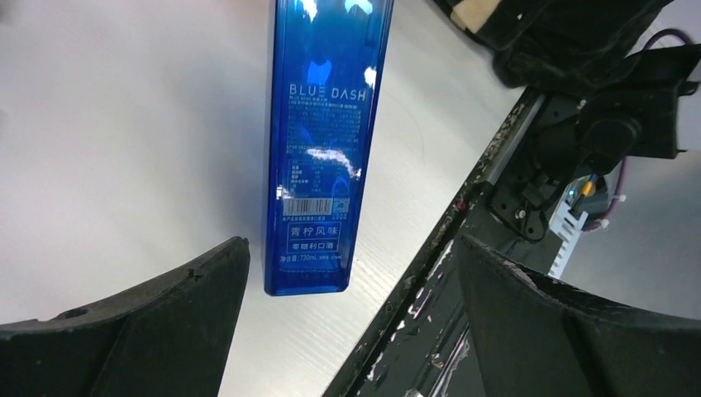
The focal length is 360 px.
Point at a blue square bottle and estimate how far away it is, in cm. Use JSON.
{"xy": [331, 32], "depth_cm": 17.2}
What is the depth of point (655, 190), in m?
0.448
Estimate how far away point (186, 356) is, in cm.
9.2
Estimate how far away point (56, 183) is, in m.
0.257
